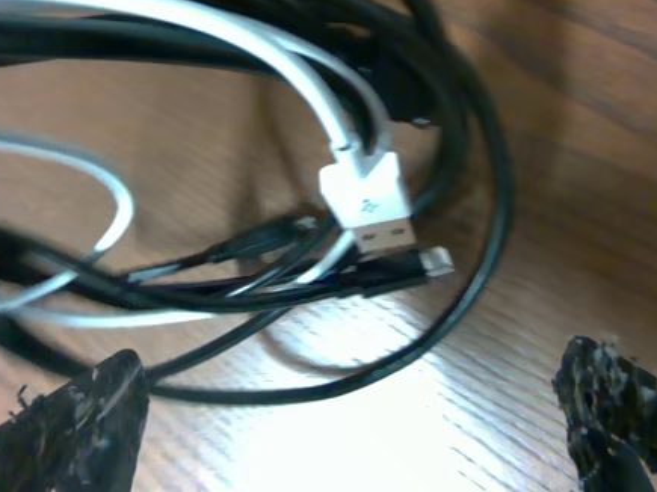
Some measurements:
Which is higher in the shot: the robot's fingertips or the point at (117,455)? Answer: the robot's fingertips
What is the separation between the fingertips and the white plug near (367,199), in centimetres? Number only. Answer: 4.1
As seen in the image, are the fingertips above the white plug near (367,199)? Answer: no
